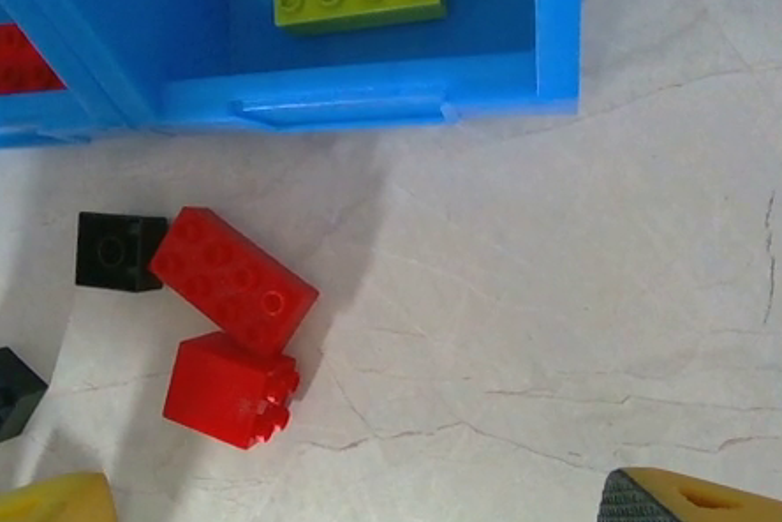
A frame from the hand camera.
**Question:** To centre the black cube at <118, 246> in the shot, which way should the camera pan, left or right?
**Answer:** left

**Question:** Counting pixel columns from the left edge, does the black cube at <118, 246> come after the middle column?
**Answer:** no

